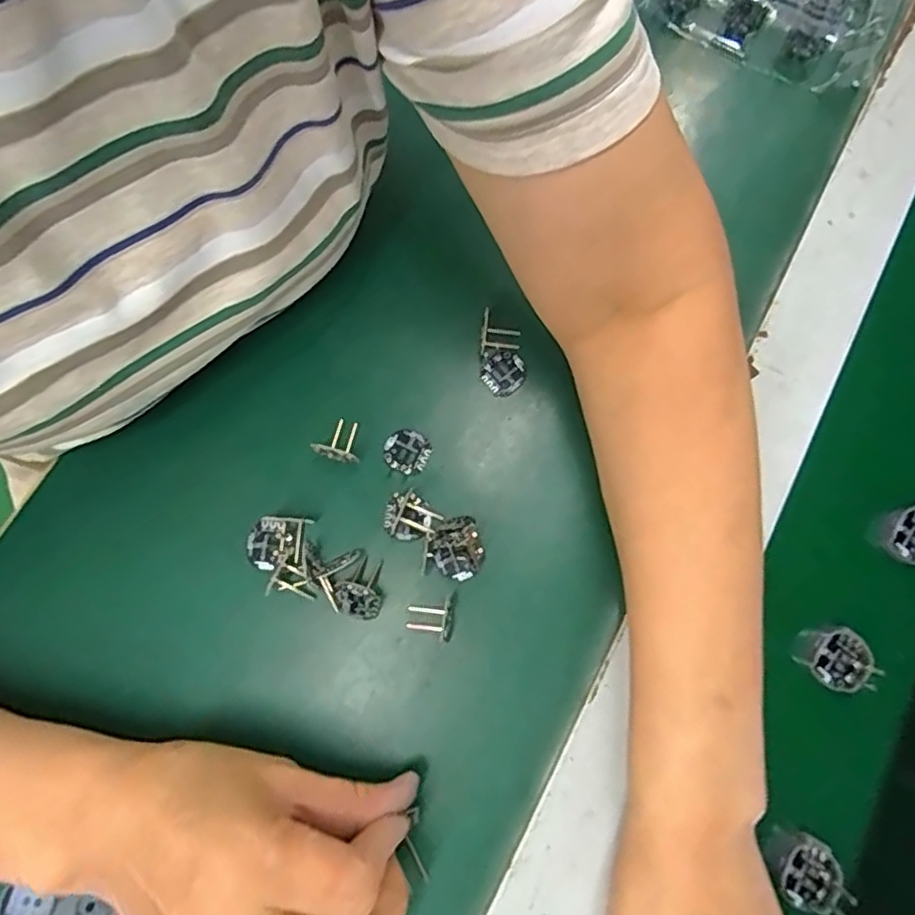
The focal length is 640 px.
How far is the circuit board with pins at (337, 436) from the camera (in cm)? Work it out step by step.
Edge pixels: (311, 444), (354, 444)
Actual size ≈ 2.3 cm
Apparent size = 354 - 311 = 43 px
Distance from the camera = focal length × actual size / apparent size = 640 × 2.3 / 43 = 34.2 cm
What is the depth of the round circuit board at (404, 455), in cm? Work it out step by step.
Edge pixels: (382, 452), (432, 452)
Actual size ≈ 2.6 cm
Apparent size = 432 - 382 = 50 px
Distance from the camera = focal length × actual size / apparent size = 640 × 2.6 / 50 = 33.3 cm
